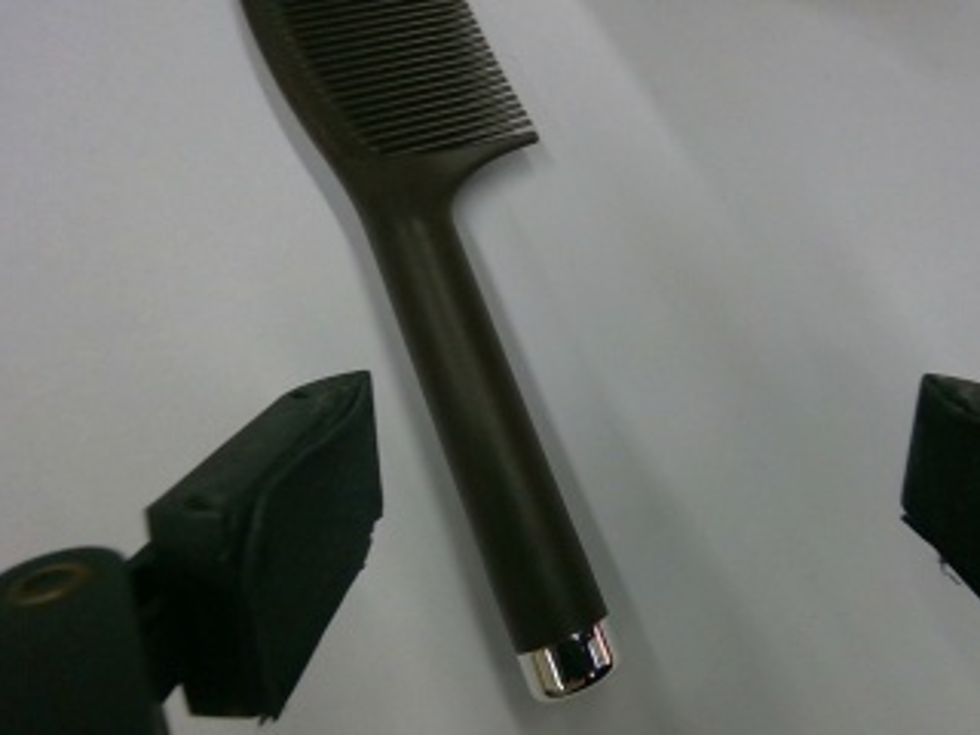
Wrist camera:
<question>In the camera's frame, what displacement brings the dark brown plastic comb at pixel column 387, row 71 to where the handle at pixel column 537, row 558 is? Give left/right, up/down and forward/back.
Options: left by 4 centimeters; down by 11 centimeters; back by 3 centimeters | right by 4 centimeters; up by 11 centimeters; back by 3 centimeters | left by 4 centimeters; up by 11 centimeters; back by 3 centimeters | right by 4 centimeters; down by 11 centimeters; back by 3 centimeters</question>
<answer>right by 4 centimeters; down by 11 centimeters; back by 3 centimeters</answer>
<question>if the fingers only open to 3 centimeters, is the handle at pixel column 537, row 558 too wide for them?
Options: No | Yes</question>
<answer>No</answer>
